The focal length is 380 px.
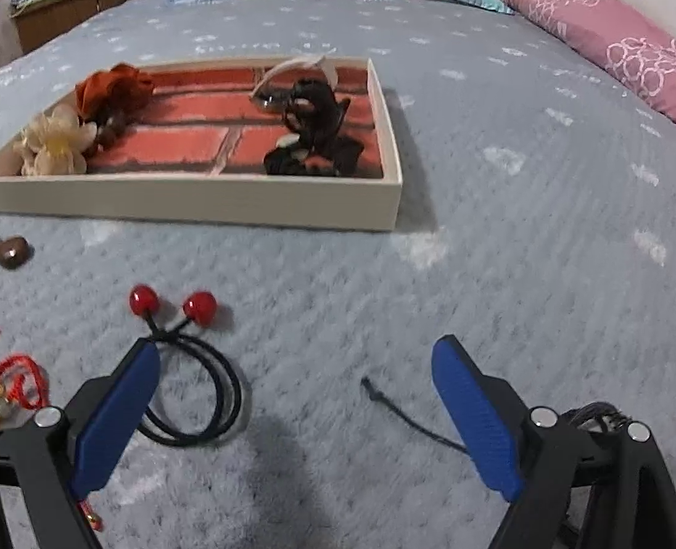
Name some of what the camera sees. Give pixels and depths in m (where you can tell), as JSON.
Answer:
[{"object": "wooden nightstand", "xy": [65, 7], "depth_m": 1.090}, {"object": "red cord charm", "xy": [12, 380]}, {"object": "thin black cord", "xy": [410, 417]}]

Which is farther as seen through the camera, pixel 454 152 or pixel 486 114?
pixel 486 114

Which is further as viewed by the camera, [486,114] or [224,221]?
[486,114]

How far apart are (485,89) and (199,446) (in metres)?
0.460

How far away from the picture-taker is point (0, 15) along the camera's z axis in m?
0.965

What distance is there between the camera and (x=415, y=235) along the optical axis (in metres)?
0.219

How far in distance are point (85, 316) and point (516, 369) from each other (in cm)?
21.3

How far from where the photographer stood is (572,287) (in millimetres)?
191

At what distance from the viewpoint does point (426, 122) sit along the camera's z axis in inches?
12.77

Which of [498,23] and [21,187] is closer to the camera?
[21,187]

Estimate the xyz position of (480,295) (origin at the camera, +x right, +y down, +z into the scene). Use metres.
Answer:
(0.075, 0.012, 0.189)

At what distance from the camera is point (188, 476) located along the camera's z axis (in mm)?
123

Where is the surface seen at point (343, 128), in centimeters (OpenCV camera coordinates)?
(0.6, -12.2, 30.4)

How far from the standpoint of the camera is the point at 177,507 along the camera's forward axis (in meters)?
0.113

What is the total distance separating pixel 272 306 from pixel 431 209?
4.74 inches

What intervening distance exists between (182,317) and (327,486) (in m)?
0.103

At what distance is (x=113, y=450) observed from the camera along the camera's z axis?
0.072 metres

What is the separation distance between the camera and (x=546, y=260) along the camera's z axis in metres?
0.206
